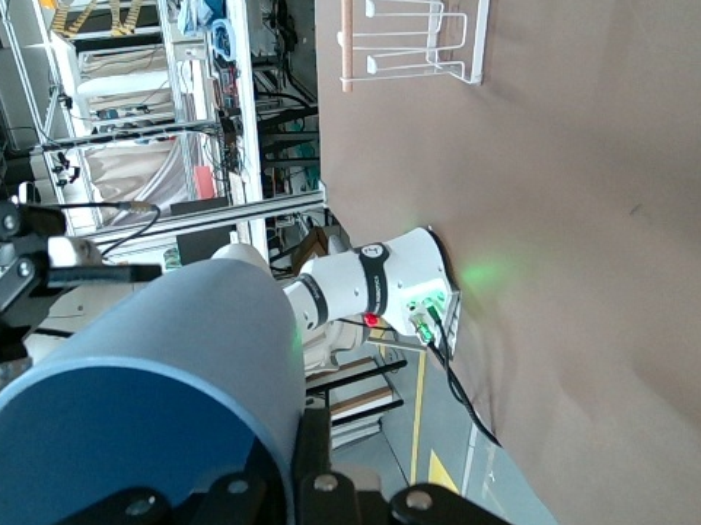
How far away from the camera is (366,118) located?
126.0 cm

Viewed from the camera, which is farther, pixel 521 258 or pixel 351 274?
pixel 351 274

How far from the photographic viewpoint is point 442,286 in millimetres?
1016

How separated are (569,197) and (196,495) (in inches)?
25.45

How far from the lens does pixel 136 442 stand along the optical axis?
0.582ft

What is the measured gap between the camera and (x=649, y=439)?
64.7 cm

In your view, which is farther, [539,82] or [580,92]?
[539,82]

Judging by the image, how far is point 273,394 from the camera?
0.455ft

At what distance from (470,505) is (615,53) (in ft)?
1.897

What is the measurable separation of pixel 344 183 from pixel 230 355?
139.8cm

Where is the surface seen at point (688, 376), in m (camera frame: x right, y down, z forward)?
(0.338, 0.114, 0.577)

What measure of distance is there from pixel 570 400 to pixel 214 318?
0.721 m

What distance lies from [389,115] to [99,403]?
3.394 feet

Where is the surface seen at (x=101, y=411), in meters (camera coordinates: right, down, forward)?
(-0.075, 0.045, 0.169)

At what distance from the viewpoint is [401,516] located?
0.109 meters

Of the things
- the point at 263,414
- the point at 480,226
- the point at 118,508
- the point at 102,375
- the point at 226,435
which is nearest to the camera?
the point at 118,508

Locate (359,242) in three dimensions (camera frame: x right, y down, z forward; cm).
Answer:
(2.2, -5.3, 149.4)

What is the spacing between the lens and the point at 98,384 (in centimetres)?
16.9

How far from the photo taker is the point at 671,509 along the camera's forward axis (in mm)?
640

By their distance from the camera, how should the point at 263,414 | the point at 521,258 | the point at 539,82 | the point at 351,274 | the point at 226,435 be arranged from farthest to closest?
1. the point at 351,274
2. the point at 521,258
3. the point at 539,82
4. the point at 226,435
5. the point at 263,414

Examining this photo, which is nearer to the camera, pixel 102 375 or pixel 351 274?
pixel 102 375

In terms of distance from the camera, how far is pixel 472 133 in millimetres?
854

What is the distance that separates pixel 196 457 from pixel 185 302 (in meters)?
0.065
